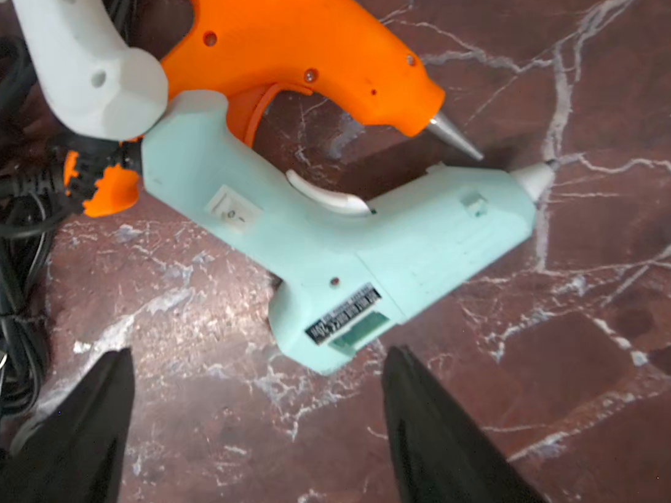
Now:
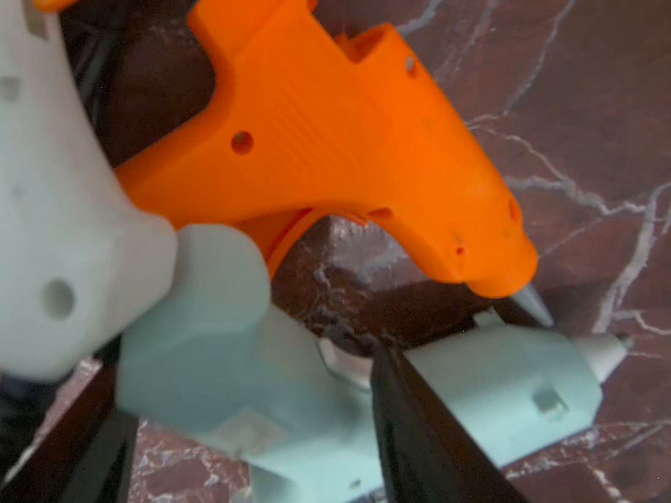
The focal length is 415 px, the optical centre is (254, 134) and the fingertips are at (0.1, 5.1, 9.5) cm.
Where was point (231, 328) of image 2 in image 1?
[203, 125]
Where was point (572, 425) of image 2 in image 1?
[510, 230]
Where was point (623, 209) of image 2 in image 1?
[533, 65]
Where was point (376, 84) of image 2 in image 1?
out of view
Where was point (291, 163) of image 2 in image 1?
[242, 46]
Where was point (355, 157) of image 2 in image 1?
[283, 36]
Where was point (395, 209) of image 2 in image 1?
[318, 68]
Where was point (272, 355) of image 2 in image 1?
[236, 156]
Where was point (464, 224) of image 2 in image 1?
[372, 71]
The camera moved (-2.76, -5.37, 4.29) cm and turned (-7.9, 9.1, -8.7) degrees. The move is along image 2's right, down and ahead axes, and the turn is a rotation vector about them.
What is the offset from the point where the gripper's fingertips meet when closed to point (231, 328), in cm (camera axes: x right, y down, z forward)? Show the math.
In image 1: (203, 125)
Lens distortion: small
With the camera's turn undone = (203, 125) rotated by (7.9, -9.1, 8.7) degrees = (140, 53)
Parallax in y = 53 - 328 = -275 px
Pixels from centre = 53 - 134 = -81 px
Depth = (focal length * move down - pixels from centre * move ahead) / parallax = (415 * (-5.37) - (-81) * 4.29) / (-275) = (-2228.55 - (-347.49)) / (-275) = -1881.06 / (-275) = 6.8 cm
Right of the camera ~ -0.4 cm
Down from the camera ~ 3.0 cm
Offset = (right, down, depth) - fingertips = (-0.4, 3.0, 6.8) - (0.1, 5.1, 9.5) = (-0.5, -2.1, -2.7) cm
If I closed now, would that point be between the fingertips? no
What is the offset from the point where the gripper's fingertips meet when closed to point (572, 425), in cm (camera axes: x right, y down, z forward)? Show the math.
In image 1: (510, 230)
Lens distortion: small
With the camera's turn undone = (510, 230) rotated by (7.9, -9.1, 8.7) degrees = (410, 195)
Parallax in y = 195 - 425 = -230 px
Pixels from centre = 195 - 134 = 61 px
Depth = (focal length * move down - pixels from centre * move ahead) / parallax = (415 * (-5.37) - 61 * 4.29) / (-230) = (-2228.55 - 261.69) / (-230) = -2490.24 / (-230) = 10.8 cm
Right of the camera ~ 8.3 cm
Down from the camera ~ 7.1 cm
Offset = (right, down, depth) - fingertips = (8.3, 7.1, 10.8) - (0.1, 5.1, 9.5) = (8.2, 2.0, 1.3) cm
If I closed now, would that point be between the fingertips? no
